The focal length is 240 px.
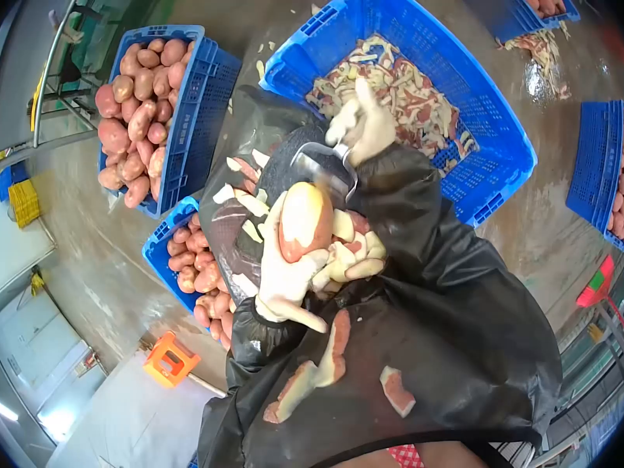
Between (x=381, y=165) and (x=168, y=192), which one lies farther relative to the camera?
(x=168, y=192)

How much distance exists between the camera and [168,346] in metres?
1.373

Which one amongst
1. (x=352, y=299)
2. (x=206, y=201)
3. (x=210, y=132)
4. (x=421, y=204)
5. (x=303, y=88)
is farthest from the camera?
(x=210, y=132)

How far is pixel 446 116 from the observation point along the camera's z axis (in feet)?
1.962

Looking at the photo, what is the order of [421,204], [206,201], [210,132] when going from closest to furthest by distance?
[421,204], [206,201], [210,132]

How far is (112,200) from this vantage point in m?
0.986

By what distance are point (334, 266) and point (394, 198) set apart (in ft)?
0.416

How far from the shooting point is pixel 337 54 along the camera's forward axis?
0.552 meters

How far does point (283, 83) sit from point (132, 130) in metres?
0.415

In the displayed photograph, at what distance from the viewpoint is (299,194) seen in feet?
0.948

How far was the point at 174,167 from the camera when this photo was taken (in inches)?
23.76

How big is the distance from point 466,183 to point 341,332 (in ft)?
1.842

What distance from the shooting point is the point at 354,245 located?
32.8 cm

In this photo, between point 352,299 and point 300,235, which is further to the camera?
point 352,299

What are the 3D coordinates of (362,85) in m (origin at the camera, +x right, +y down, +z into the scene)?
(0.064, -0.184, 0.251)

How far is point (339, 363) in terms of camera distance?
208 mm

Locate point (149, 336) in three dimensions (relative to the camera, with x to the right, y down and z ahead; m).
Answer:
(-1.400, 0.902, 1.584)

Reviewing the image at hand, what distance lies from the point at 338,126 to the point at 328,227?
0.432 ft

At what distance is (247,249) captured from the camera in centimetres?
41.7

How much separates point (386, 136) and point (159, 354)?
6.389 feet

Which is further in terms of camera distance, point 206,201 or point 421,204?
point 206,201

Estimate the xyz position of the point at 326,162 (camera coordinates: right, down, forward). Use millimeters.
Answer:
(22, -102, 331)

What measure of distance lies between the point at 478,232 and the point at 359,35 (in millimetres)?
786
